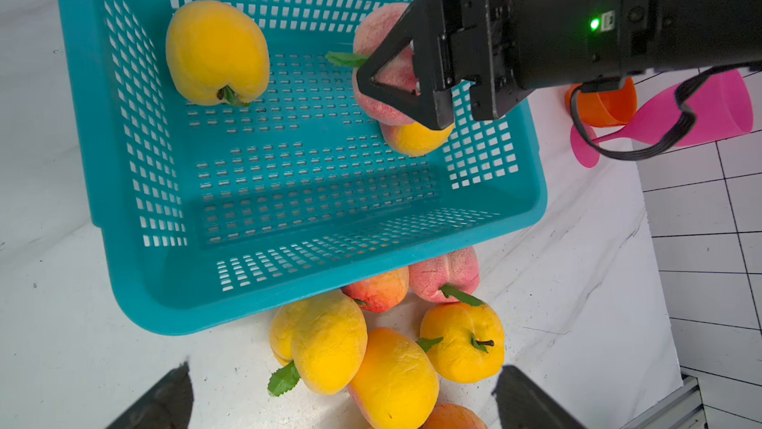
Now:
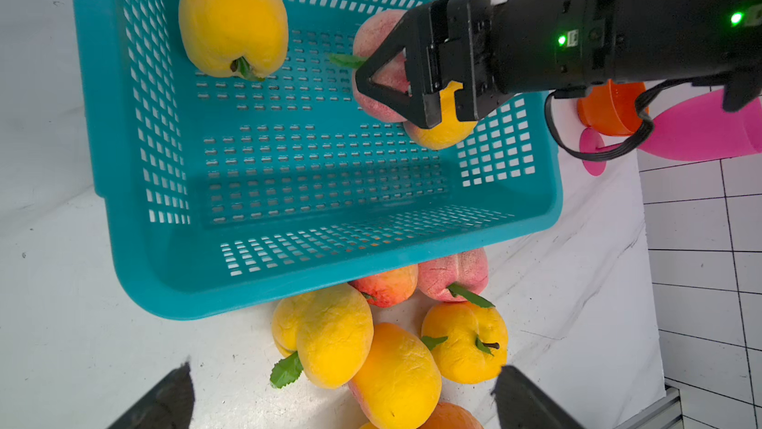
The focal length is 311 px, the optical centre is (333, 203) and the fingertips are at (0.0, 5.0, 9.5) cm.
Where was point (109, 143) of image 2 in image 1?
[103, 177]
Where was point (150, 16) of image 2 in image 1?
[139, 56]
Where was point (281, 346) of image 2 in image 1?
[278, 356]
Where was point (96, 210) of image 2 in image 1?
[97, 239]
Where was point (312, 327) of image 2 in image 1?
[305, 335]
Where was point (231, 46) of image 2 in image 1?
[215, 77]
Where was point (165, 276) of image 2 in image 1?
[161, 296]
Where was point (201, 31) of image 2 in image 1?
[186, 66]
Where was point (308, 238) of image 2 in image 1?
[300, 250]
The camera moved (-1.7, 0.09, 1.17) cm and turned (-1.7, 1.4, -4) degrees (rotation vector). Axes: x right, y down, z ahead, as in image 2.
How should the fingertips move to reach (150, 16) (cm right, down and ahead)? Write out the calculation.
Same point in image 1: (139, 56)
Lens distortion: small, but non-square pixels can throw off triangulation
Depth by eye ≈ 20.7 cm
Right of the camera ≈ -12.3 cm
Down from the camera ≈ -11.7 cm
Offset = (right, down, depth) − fingertips = (-12.3, -11.7, 20.7) − (0.0, 5.0, 9.5) = (-12.3, -16.7, 11.2) cm
If I closed now, would that point be between the fingertips? no
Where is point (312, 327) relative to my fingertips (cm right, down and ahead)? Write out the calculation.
Same point in image 1: (305, 335)
Lens distortion: small
Without the rotation = (305, 335) rotated by (1.7, -1.4, 4) degrees = (289, 322)
Shift in x = 289 − 312 = -23 px
Pixels from centre = 289 − 333 = -44 px
Depth = (focal length × move right − pixels from centre × move ahead) ÷ shift = (311 × (-1.7) − (-44) × 1.17) ÷ (-23) = (-528.7 − (-51.48)) ÷ (-23) = -477.22 ÷ (-23) = 20.7 cm
Right of the camera ≈ -1.5 cm
Down from the camera ≈ 7.8 cm
Offset = (right, down, depth) − fingertips = (-1.5, 7.8, 20.7) − (0.0, 5.0, 9.5) = (-1.5, 2.8, 11.2) cm
If I closed now, would that point be between the fingertips? no
